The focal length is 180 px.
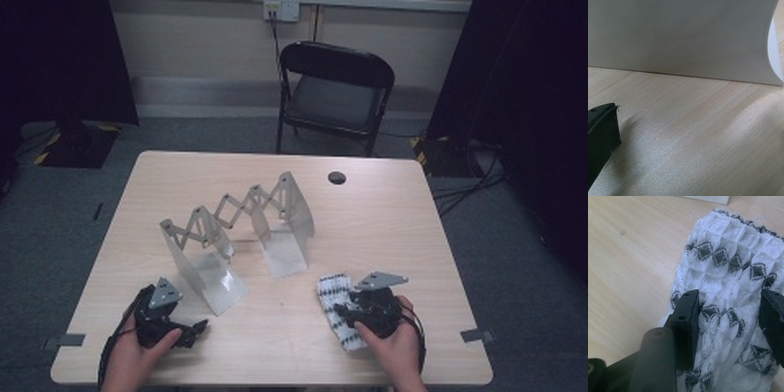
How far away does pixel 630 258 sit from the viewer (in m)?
0.16

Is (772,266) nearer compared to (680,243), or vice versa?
(772,266)

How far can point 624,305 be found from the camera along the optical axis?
14.1 cm

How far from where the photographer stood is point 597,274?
158mm

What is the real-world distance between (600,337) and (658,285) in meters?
0.05

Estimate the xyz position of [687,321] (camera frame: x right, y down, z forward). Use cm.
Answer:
(0.1, 1.1, 7.2)

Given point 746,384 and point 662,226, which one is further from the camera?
point 662,226

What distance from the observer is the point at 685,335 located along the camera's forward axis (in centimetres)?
7.2

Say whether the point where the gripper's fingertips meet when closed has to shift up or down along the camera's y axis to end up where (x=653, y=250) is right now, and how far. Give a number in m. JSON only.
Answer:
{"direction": "up", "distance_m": 0.044}

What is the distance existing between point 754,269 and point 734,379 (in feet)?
0.19

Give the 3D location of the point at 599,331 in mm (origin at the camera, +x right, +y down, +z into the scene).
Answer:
(-60, 26, 136)

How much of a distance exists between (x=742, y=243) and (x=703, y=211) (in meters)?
0.09

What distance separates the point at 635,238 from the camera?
0.550ft

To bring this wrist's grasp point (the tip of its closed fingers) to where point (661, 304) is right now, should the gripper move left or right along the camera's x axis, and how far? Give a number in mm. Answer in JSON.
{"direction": "left", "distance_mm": 44}

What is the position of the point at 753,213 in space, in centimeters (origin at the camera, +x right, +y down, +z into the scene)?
(6.2, -7.4, 15.5)

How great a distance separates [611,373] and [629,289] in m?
0.09

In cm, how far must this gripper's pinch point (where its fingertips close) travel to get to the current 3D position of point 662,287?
5.5

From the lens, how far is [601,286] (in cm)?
15.3

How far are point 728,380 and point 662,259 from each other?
0.11m

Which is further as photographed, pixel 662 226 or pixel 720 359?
pixel 662 226

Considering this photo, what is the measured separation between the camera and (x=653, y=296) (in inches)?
5.48

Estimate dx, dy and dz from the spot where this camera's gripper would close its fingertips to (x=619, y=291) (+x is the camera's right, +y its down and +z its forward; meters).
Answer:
(-0.077, -0.008, 0.037)

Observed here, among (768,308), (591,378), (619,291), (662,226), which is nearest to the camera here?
(591,378)

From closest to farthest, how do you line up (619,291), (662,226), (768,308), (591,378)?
(591,378) → (768,308) → (619,291) → (662,226)

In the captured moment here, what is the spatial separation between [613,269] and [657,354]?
0.12 m

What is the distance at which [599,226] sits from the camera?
0.603 feet

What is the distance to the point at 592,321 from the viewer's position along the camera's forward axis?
141 mm
